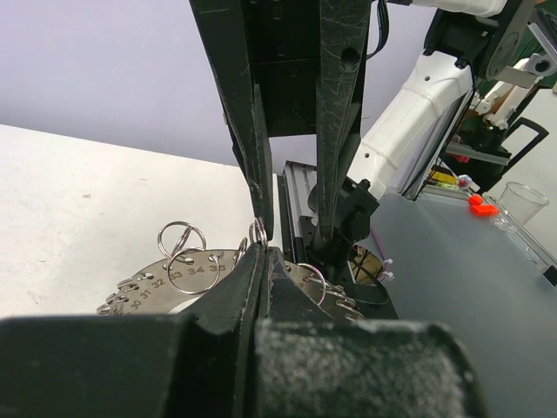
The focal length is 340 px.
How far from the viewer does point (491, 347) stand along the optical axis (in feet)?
1.569

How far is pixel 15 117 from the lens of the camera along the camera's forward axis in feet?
2.272

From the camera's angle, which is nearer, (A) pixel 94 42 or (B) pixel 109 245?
(B) pixel 109 245

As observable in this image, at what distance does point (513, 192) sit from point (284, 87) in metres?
0.740

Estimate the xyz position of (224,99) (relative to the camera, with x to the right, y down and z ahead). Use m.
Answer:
(-0.023, -0.051, 0.155)

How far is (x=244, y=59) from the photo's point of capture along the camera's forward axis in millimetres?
149

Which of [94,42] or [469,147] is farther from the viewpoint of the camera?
[469,147]

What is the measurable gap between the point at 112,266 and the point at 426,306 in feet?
1.482

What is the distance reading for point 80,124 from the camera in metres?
0.705

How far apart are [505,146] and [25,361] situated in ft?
5.876

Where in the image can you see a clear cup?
(520,205)

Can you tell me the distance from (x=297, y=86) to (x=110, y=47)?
0.596m

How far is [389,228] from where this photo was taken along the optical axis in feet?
2.200

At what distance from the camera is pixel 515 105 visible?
120.7 centimetres

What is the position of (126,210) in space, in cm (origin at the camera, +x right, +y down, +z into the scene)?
(-23.5, -0.4, 53.4)

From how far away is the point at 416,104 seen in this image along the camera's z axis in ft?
1.403

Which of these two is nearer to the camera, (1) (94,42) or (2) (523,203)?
(1) (94,42)

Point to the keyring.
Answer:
(174,274)

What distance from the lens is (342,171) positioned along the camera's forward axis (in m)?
0.182
